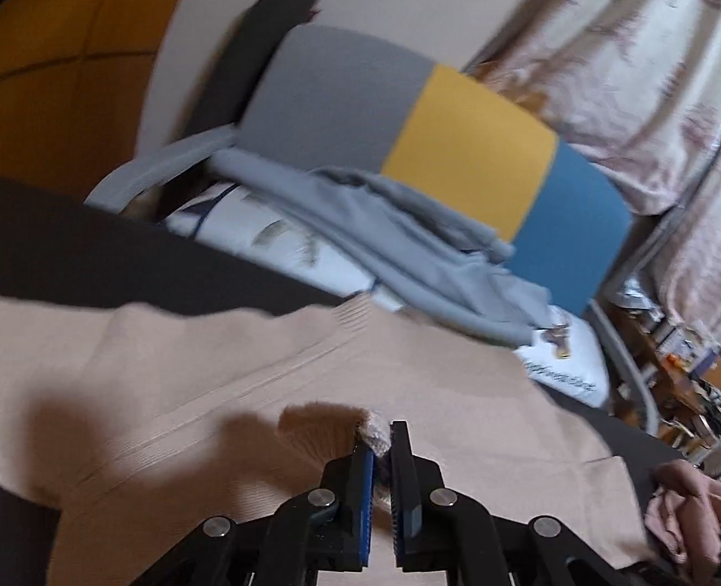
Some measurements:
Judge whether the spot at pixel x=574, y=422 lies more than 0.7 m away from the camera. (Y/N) N.
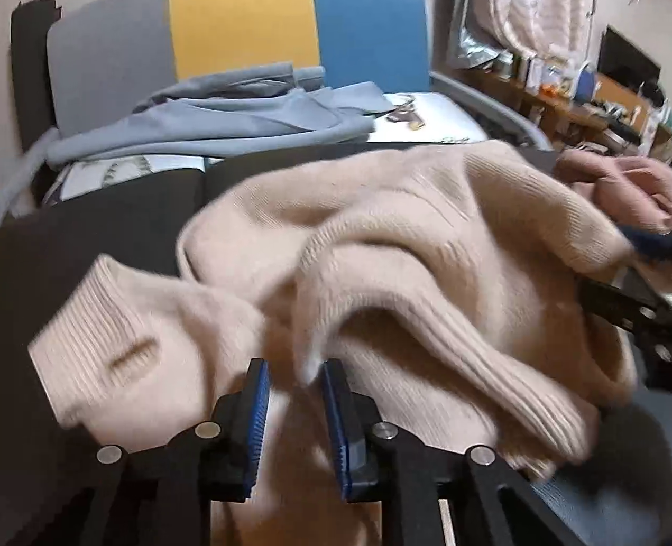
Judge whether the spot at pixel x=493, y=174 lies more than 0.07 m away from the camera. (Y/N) Y.
